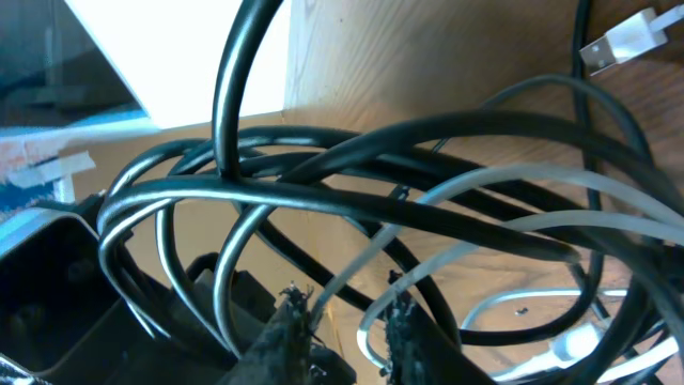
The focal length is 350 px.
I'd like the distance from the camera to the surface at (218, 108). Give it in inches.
About 2.8in
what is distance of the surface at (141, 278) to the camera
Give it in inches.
About 5.0in
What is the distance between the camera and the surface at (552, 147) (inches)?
About 6.7in
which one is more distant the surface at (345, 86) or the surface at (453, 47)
The surface at (345, 86)
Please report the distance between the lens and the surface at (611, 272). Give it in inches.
About 6.1in
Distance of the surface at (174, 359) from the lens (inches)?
About 4.9in
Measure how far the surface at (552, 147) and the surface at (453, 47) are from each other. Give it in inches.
About 3.8in
